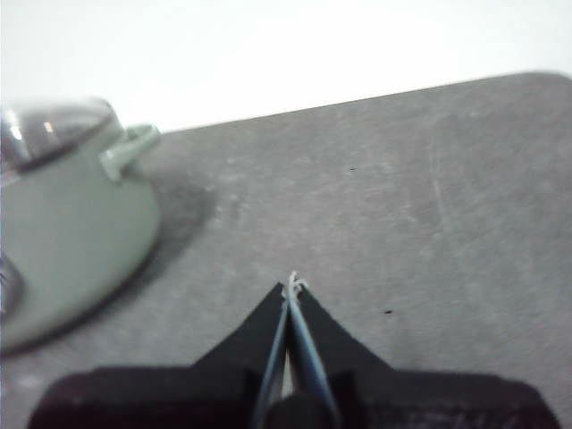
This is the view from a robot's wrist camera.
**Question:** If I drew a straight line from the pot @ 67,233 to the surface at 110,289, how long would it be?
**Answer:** 6.3cm

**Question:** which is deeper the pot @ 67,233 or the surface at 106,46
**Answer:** the surface at 106,46

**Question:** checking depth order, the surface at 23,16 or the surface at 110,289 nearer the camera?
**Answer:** the surface at 110,289

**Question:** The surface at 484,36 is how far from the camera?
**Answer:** 69.9cm

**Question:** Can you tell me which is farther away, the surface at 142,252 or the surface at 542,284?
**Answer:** the surface at 142,252

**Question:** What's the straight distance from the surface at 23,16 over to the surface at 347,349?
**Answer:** 82.1cm

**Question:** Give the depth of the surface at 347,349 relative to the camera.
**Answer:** 8.8cm

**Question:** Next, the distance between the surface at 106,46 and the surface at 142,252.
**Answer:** 50.1cm

